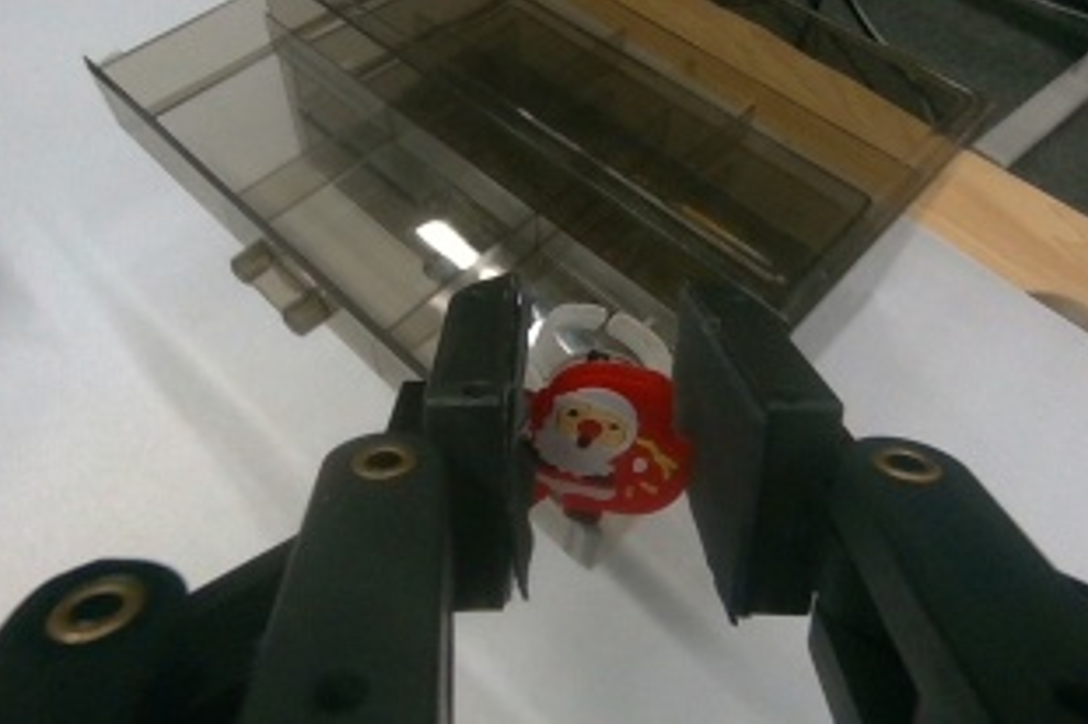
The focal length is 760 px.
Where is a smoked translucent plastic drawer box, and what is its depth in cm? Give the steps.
Location: (439, 124)
Edge pixels: (169, 170), (911, 64)
Size in the image = √((911 - 169)² + (170 - 64)²) = 750 px
Physical size ≈ 24.9 cm
Distance = focal length · physical size / size in the image = 760 · 24.9 / 750 = 25.2 cm
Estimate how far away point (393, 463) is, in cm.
7.1
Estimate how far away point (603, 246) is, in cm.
22.9
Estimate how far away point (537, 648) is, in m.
0.239
